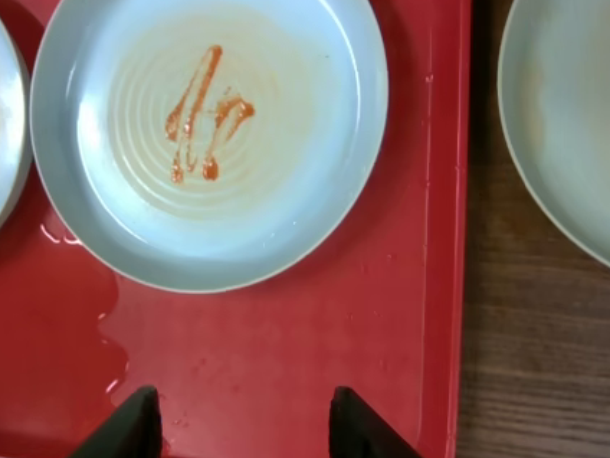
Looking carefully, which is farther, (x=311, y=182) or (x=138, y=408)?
(x=311, y=182)

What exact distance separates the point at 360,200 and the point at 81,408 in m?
0.20

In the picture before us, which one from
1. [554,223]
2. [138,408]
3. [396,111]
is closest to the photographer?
[138,408]

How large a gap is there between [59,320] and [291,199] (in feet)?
0.51

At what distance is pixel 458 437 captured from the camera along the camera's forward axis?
9.13 inches

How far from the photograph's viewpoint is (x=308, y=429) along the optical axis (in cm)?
24.0

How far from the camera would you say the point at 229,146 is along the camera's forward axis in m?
0.24

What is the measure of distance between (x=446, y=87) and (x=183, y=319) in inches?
6.89

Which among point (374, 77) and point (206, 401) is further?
point (206, 401)

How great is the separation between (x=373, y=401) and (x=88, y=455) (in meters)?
0.19

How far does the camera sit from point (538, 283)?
0.23 m

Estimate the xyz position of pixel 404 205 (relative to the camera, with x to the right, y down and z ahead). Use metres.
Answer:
(0.047, -0.011, 0.231)

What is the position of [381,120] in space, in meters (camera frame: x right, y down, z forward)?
(0.033, -0.048, 0.215)

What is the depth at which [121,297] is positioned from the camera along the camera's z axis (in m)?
0.25

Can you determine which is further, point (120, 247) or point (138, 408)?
point (120, 247)

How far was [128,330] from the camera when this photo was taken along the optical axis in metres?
0.25

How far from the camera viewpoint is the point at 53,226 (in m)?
0.26

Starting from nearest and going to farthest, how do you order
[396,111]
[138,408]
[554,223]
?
[138,408]
[554,223]
[396,111]

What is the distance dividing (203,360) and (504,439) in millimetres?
151

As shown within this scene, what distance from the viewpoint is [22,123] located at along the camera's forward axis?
247 mm

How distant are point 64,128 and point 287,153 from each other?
12.5 cm

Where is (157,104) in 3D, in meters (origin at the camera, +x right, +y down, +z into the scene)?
(-0.079, -0.067, 0.243)

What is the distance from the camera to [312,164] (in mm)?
232
